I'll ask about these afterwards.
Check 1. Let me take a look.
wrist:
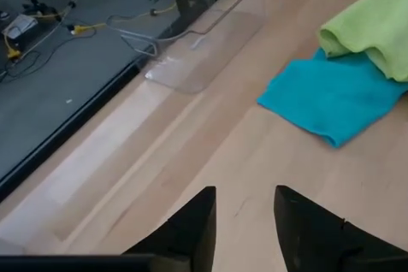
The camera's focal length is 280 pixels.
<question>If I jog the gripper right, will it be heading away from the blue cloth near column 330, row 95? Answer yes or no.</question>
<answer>No</answer>
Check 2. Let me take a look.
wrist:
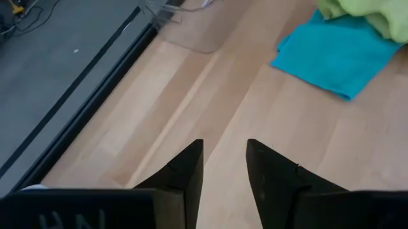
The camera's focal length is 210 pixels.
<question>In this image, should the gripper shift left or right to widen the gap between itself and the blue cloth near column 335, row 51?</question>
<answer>left</answer>
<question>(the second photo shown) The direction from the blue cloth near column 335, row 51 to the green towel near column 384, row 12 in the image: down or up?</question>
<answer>up</answer>
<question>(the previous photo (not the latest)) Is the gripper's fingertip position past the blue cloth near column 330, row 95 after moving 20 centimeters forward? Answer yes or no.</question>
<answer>No</answer>
